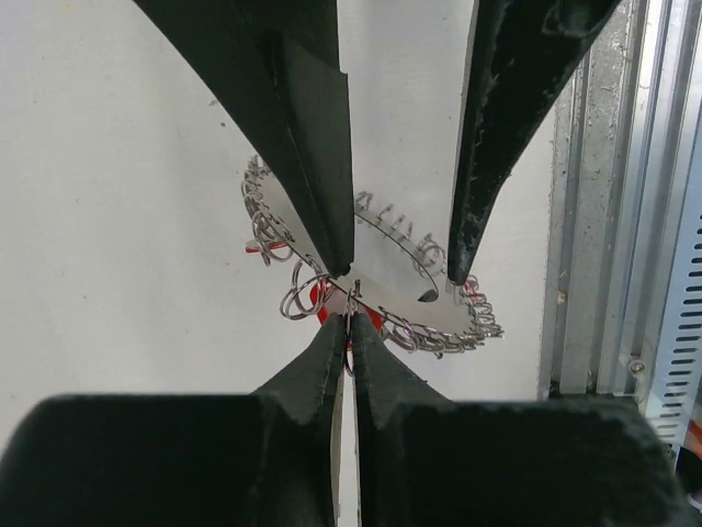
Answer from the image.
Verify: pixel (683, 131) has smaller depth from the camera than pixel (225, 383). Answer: yep
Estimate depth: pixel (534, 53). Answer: It's roughly 6.3 cm from the lens.
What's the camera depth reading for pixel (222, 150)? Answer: 32.1 cm.
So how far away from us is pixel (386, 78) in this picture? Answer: Depth: 28.9 cm.
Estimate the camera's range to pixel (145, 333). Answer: 39.5 cm from the camera.
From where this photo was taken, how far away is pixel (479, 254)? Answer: Roughly 32.9 cm from the viewpoint.
